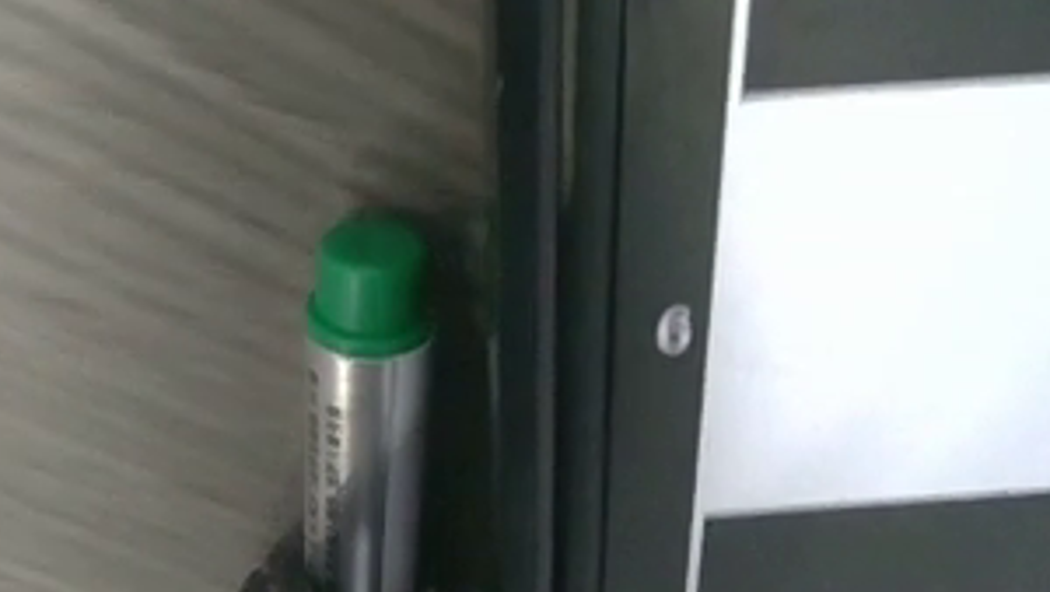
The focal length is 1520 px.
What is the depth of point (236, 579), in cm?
14.7
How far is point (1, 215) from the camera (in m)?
0.12
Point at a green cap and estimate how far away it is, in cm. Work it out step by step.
Pixel: (372, 253)
Edges: (369, 215), (369, 355)
Apparent span = 355 - 215 = 140 px
Actual span ~ 1.1 cm
Distance from the camera = focal length * actual span / apparent span = 1520 * 1.1 / 140 = 11.9 cm
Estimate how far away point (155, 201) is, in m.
0.12
